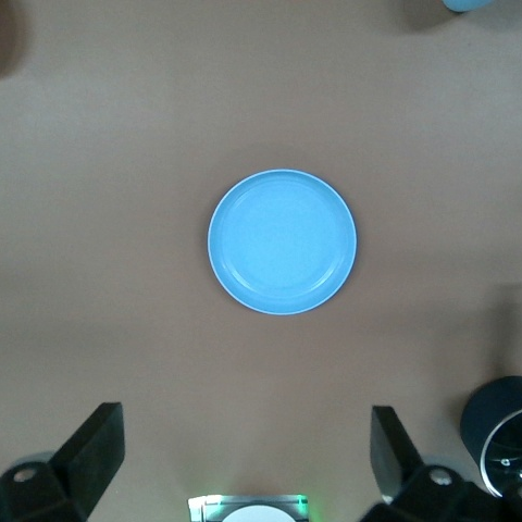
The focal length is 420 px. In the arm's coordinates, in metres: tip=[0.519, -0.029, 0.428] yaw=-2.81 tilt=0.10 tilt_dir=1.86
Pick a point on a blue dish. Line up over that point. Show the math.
Blue dish: pixel (282, 241)
Spot straight below the gripper: (269, 240)
Gap right in the image ≈ 0.018 m
Gap up in the image ≈ -0.002 m
Image right, in the arm's axes = (cos(yaw), sin(yaw)) = (cos(-2.81), sin(-2.81)) = (-0.946, -0.326)
Image up, in the arm's axes = (-sin(yaw), cos(yaw)) = (0.326, -0.946)
Move = gap right × image right + gap up × image up = 0.018 × (-0.946, -0.326) + (-0.002) × (0.326, -0.946) = (-0.018, -0.004) m
Target = tip + move = (0.519, -0.029) + (-0.018, -0.004) = (0.501, -0.033) m
Length of the move = √((-0.018)² + (-0.004)²) = 0.018 m
Lined up already (within 0.02 m)? 0.018 < 0.02, so yes
